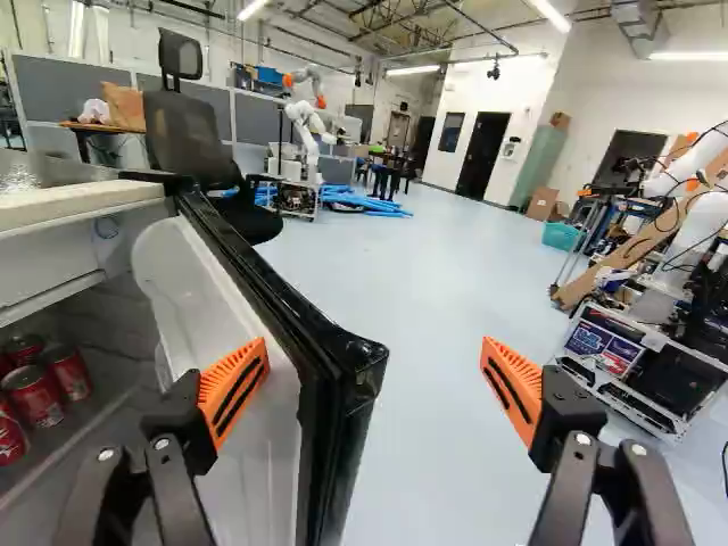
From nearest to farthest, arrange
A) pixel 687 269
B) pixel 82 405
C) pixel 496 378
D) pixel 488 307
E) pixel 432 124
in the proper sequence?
pixel 496 378 < pixel 82 405 < pixel 687 269 < pixel 488 307 < pixel 432 124

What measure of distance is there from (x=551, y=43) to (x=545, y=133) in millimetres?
1825

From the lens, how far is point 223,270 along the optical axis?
283 mm

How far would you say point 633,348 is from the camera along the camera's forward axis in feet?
3.90

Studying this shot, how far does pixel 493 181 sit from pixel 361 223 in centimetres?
532.1

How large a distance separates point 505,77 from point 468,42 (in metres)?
1.60

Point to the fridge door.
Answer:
[341, 377]

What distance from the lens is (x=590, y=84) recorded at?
5.97 metres

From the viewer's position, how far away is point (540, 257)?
11.665 ft

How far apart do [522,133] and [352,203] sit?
527.6 centimetres

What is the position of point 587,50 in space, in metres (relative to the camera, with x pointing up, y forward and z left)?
(5.265, 5.891, -4.750)

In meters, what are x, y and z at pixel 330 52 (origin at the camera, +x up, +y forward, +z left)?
(6.438, 7.444, 1.275)

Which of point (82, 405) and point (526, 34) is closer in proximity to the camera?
point (82, 405)

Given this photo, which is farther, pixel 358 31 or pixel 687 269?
pixel 358 31

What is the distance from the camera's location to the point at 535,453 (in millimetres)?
120

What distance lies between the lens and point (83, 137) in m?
2.18

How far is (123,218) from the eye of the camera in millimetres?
437

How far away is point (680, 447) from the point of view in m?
1.16
